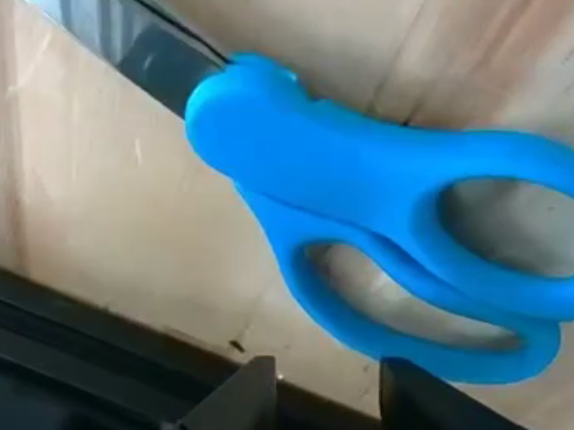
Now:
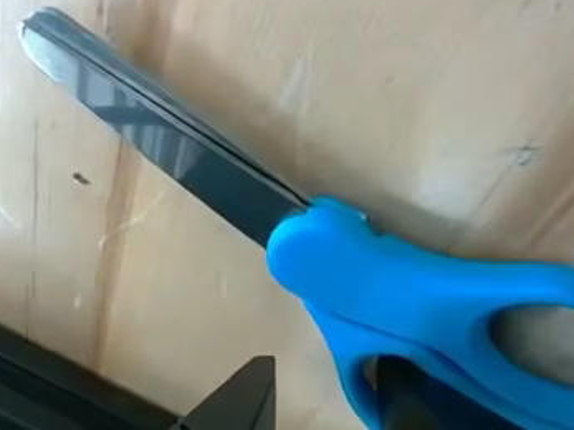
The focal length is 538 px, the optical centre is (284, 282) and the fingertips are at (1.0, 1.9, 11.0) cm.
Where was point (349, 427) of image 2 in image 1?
[297, 316]
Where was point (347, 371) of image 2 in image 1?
[287, 261]
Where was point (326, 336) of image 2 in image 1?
[262, 221]
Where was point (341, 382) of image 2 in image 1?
[283, 274]
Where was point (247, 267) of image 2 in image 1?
[162, 130]
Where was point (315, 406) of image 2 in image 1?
[257, 293]
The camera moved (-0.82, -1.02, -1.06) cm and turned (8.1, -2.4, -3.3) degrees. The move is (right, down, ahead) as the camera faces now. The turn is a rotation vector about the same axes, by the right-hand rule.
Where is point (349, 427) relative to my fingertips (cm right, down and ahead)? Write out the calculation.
Match in image 1: (297, 316)
Lens distortion: small
Corrected for the turn = (297, 316) rotated by (-8.1, 2.4, 3.3) degrees = (316, 395)
Parallax in x = 316 − 349 = -33 px
Pixels from centre = 316 − 284 = 32 px
Depth = (focal length × move right − pixels from centre × move ahead) ÷ parallax = (538 × (-0.82) − 32 × (-1.06)) ÷ (-33) = (-441.16 − (-33.92)) ÷ (-33) = -407.24 ÷ (-33) = 12.3 cm
Right of the camera = (x − centre x) × depth ÷ focal length = (349 − 284) × 12.3 ÷ 538 = 1.5 cm
Down from the camera = (y − centre y) × depth ÷ focal length = (427 − 282) × 12.3 ÷ 538 = 3.3 cm
From the fingertips = (right, down, depth) − fingertips = (1.5, 3.3, 12.3) − (1.0, 1.9, 11.0) = (0.5, 1.4, 1.3) cm
Would closing now pinch that exact spot? maybe
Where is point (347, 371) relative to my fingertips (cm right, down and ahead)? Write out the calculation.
Match in image 1: (287, 261)
Lens distortion: small
Corrected for the turn = (287, 261) rotated by (-8.1, 2.4, 3.3) degrees = (309, 338)
Parallax in x = 309 − 347 = -38 px
Pixels from centre = 309 − 284 = 25 px
Depth = (focal length × move right − pixels from centre × move ahead) ÷ parallax = (538 × (-0.82) − 25 × (-1.06)) ÷ (-38) = (-441.16 − (-26.5)) ÷ (-38) = -414.66 ÷ (-38) = 10.9 cm
Right of the camera = (x − centre x) × depth ÷ focal length = (347 − 284) × 10.9 ÷ 538 = 1.3 cm
Down from the camera = (y − centre y) × depth ÷ focal length = (371 − 282) × 10.9 ÷ 538 = 1.8 cm
From the fingertips = (right, down, depth) − fingertips = (1.3, 1.8, 10.9) − (1.0, 1.9, 11.0) = (0.3, -0.1, -0.1) cm
Would closing now pinch that exact spot? yes
